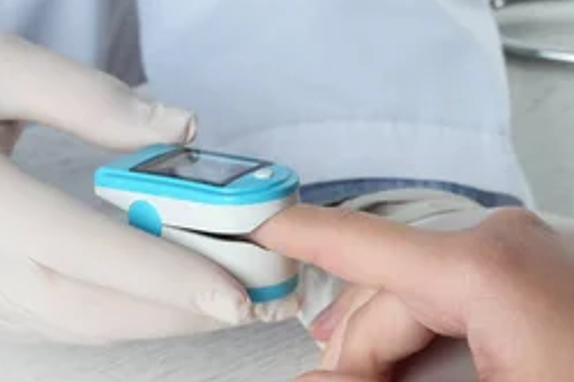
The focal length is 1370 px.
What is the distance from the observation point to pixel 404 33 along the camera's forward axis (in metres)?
0.67

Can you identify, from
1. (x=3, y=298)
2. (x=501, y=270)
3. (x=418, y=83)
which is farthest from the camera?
(x=418, y=83)

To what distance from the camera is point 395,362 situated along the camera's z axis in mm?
507

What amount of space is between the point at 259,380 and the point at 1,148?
14cm

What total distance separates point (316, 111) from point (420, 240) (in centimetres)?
18

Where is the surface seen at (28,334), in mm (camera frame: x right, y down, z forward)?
(-104, 59, 567)

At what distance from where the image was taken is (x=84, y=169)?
678 millimetres

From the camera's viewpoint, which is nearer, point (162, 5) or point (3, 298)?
point (3, 298)

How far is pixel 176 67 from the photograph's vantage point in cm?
70

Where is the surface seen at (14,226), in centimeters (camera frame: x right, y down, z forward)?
(-10, 1, 53)

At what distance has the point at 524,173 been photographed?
66cm

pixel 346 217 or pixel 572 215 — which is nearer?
pixel 346 217

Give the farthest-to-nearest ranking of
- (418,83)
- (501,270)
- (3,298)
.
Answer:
(418,83), (3,298), (501,270)

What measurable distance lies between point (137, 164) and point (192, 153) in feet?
0.08

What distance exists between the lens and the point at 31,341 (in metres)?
0.58

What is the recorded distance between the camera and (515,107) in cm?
72

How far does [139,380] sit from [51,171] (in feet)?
0.53

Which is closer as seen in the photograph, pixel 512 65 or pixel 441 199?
pixel 441 199

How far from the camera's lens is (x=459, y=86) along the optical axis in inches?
25.6

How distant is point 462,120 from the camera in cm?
64

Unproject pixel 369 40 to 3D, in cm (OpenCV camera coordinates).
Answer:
(4, -7, 66)

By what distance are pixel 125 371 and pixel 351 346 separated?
11 cm
